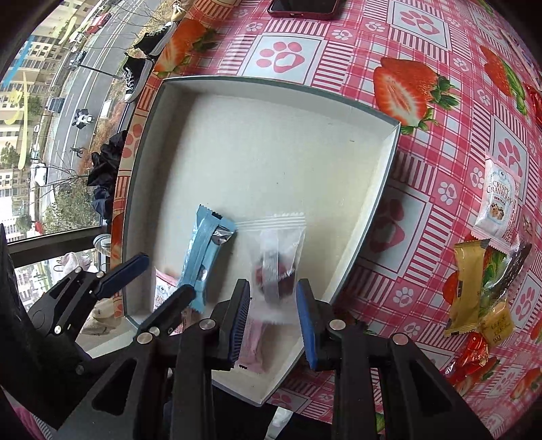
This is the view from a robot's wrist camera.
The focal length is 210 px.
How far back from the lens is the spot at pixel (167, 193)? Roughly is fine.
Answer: 22 cm.
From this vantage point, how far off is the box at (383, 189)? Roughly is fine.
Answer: 13 cm.
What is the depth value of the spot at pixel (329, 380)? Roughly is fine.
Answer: 20 cm.
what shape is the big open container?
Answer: It's roughly rectangular with rounded corners.
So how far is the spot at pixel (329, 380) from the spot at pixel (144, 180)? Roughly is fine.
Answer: 32 cm.
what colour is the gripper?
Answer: The gripper is black.
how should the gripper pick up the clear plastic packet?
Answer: Pinch it gently, don't crush it.
